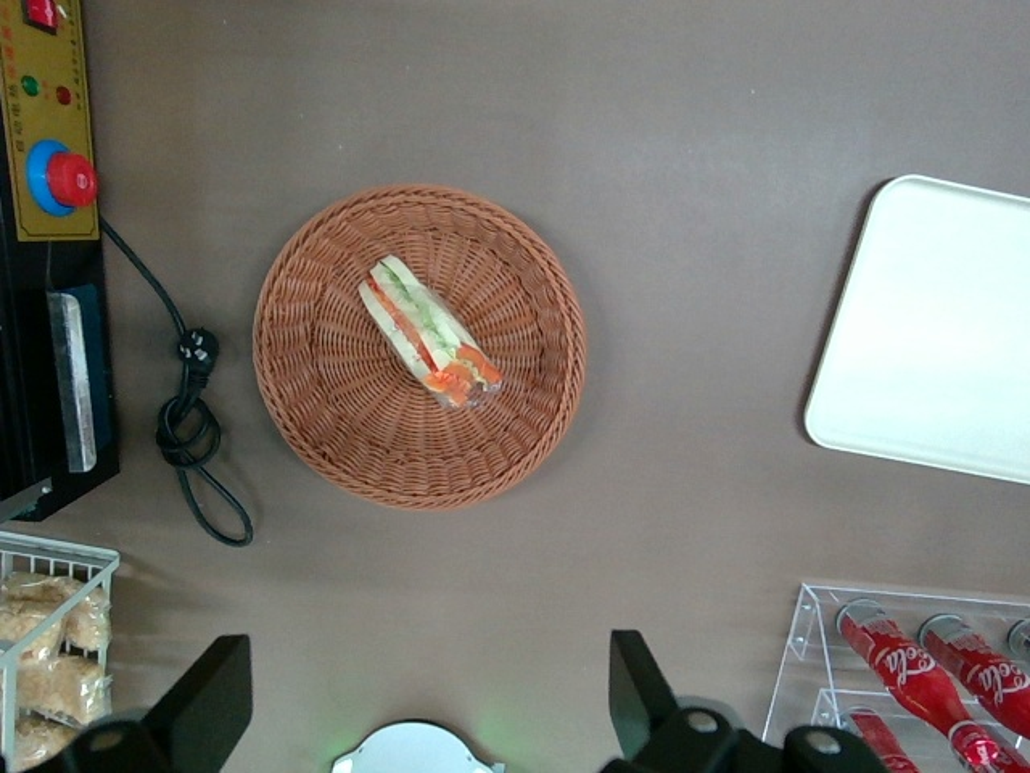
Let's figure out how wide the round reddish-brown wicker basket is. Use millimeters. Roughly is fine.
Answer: Approximately 293 millimeters.
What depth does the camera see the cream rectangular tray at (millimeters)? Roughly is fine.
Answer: Estimated at 604 millimeters.
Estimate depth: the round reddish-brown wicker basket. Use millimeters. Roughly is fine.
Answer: Around 603 millimeters.
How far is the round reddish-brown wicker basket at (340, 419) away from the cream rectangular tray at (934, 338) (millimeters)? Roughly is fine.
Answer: About 582 millimeters, straight-line.
